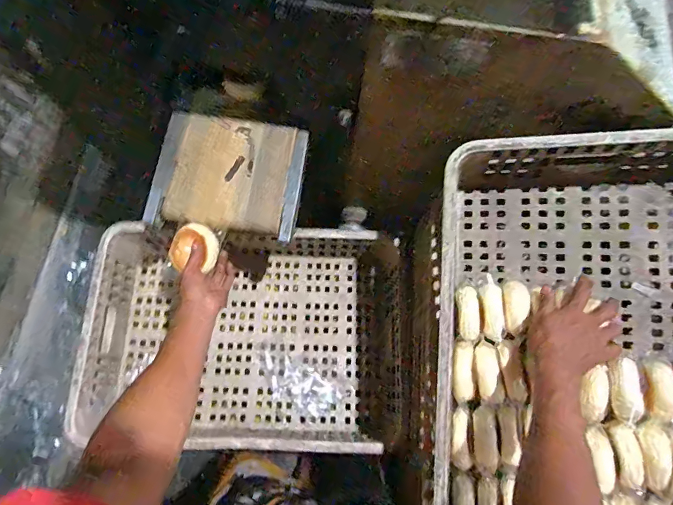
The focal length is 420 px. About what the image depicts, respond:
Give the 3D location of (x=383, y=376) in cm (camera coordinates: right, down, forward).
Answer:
(10.1, 26.3, 90.0)

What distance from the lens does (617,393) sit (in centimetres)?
59.0

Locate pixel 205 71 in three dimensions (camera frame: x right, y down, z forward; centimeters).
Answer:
(-24.3, -33.7, 78.5)

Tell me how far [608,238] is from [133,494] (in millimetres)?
781

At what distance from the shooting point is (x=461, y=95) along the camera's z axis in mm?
853

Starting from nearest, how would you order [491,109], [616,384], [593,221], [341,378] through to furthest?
1. [616,384]
2. [593,221]
3. [491,109]
4. [341,378]

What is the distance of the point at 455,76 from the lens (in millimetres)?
847

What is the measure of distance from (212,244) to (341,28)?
19.82 inches

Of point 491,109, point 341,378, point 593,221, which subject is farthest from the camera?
point 341,378

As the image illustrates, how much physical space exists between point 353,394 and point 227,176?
1.706 ft

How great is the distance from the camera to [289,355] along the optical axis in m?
0.938

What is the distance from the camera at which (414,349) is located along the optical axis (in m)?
0.891

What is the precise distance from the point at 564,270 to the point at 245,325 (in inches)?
25.67

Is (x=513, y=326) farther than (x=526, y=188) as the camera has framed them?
No

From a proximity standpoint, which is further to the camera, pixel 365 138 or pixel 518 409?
pixel 365 138

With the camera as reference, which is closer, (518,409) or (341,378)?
(518,409)

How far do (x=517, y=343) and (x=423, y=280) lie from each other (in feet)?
1.017

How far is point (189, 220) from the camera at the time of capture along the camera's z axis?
2.374 feet

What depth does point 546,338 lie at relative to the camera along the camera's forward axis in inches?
23.14

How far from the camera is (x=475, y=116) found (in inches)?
33.51

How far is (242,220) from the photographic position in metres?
0.723

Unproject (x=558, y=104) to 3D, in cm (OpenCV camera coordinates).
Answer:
(39.2, -26.2, 74.8)

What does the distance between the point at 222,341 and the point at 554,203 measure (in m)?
0.721
